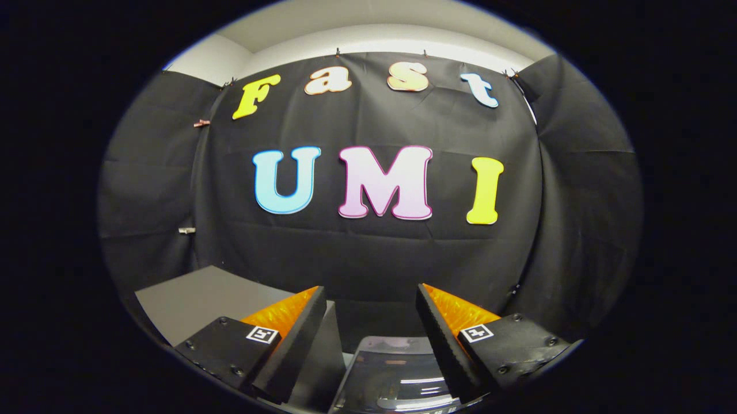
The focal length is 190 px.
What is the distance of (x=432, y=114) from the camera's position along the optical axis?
673 mm

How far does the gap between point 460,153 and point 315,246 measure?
0.755 metres

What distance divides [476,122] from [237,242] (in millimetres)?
1356

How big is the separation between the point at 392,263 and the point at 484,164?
2.023ft

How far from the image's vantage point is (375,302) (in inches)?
29.76

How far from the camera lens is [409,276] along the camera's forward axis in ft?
2.426

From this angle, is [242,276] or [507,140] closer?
[507,140]

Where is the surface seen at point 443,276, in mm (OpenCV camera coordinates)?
(305, 303, 730)

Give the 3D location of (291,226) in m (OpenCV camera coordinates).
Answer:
(-0.353, 0.058, 0.767)

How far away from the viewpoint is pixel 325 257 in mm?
765

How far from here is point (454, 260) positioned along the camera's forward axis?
72.2 centimetres

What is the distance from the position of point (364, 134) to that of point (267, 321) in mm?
770

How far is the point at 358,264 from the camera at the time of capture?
0.754 m

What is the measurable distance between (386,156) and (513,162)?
59.8cm

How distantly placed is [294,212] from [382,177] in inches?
15.90

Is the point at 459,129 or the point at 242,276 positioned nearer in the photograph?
the point at 459,129

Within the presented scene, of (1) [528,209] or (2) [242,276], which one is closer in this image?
(1) [528,209]

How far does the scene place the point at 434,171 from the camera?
69.8 centimetres

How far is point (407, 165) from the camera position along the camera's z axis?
0.705m

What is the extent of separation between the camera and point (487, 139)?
66.3 centimetres

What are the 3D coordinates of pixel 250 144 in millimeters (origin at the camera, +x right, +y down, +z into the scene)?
(-617, -406, 745)
